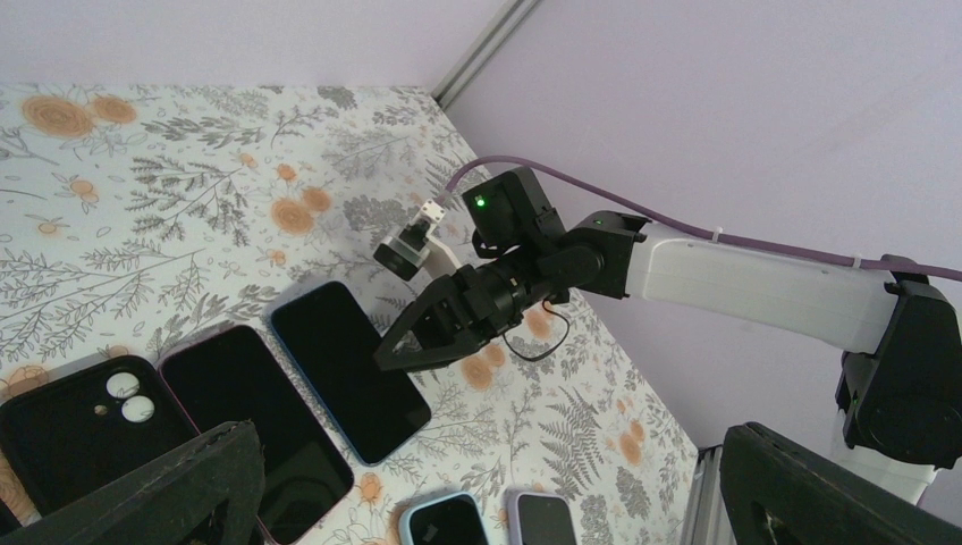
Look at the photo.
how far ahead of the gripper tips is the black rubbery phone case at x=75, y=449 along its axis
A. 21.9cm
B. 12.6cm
B.
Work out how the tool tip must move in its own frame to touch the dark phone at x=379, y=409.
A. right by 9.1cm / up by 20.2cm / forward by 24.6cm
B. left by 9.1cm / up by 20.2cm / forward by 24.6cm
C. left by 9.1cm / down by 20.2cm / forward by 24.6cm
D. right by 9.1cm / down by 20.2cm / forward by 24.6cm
C.
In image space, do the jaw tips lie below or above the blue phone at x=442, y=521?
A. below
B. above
B.
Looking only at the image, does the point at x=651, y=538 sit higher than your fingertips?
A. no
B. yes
A.
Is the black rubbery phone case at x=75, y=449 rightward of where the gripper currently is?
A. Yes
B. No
B.
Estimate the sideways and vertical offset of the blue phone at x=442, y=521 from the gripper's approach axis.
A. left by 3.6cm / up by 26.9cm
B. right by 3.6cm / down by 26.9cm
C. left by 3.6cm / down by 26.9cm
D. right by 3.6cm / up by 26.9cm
C.
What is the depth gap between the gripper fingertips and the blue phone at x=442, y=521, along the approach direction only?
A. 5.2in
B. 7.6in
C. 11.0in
B.
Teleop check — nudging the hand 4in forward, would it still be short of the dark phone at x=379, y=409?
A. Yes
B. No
A.
